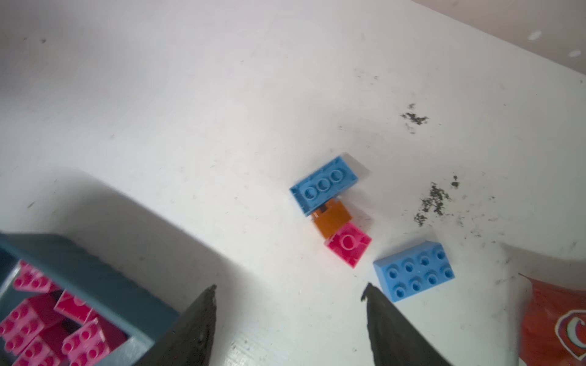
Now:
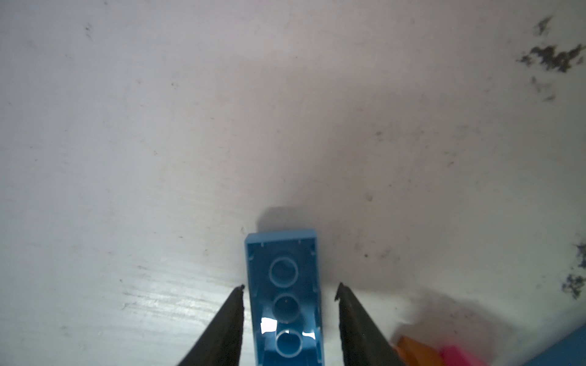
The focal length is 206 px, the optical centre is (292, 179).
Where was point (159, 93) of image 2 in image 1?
[260, 89]
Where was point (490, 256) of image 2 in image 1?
[381, 192]
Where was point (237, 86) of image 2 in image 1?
[289, 95]
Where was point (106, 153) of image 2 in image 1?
[231, 104]
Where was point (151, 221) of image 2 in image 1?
[239, 134]
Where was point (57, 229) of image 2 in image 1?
[200, 126]
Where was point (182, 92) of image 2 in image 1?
[268, 91]
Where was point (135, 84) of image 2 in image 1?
[252, 84]
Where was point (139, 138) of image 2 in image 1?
[246, 102]
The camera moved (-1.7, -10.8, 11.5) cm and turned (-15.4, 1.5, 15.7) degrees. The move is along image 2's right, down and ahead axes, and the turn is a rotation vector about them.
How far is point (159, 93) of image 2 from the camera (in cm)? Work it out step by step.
Same point in image 1: (260, 89)
Lens distortion: small, but non-square pixels can throw off triangulation
Depth ≈ 9.4 cm
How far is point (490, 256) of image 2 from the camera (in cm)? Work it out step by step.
Same point in image 1: (381, 192)
Lens distortion: small
Corrected for the turn = (381, 192) rotated by (15.4, -1.5, -15.7) degrees = (370, 112)
Disparity in y = 112 - 256 = -144 px
Pixels from centre = 112 - 179 = -67 px
Depth = (focal length · move down - pixels from centre · move ahead) / disparity = (206 · (-10.8) - (-67) · 11.5) / (-144) = (-2224.8 - (-770.5)) / (-144) = -1454.3 / (-144) = 10.1 cm
